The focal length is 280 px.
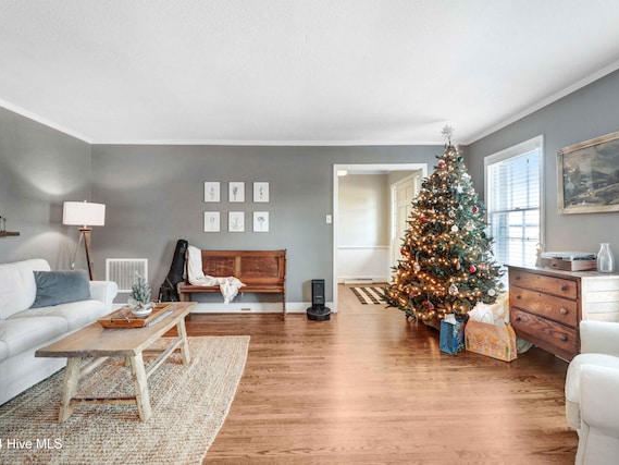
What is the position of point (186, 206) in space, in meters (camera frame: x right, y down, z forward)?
(-1.85, -0.39, 4.26)

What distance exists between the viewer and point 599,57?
2144 mm

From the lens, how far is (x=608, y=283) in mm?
2059

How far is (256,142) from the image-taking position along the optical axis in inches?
167

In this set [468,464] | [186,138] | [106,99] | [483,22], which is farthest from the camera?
[186,138]

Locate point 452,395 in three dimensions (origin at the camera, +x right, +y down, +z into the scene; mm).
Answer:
(1055, 1206, 2080)

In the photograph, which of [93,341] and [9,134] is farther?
[9,134]

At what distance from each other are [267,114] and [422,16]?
6.30ft

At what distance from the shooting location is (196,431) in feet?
5.60

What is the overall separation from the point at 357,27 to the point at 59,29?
196 centimetres

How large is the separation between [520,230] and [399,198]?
269 cm

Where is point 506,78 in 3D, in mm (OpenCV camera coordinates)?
(1732, -1349, 2469)

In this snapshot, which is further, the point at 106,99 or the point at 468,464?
the point at 106,99

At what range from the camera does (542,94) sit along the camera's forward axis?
2.74 metres

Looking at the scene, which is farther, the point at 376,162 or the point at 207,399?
the point at 376,162

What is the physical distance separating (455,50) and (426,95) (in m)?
0.71

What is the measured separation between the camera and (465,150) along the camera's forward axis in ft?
14.2

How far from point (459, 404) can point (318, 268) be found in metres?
2.60

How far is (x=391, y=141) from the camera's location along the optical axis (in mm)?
4226

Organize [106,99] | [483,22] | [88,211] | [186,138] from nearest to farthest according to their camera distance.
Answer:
[483,22] < [106,99] < [88,211] < [186,138]

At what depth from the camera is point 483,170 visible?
12.8ft

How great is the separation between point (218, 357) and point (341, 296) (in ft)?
9.56

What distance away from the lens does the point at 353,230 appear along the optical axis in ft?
21.7
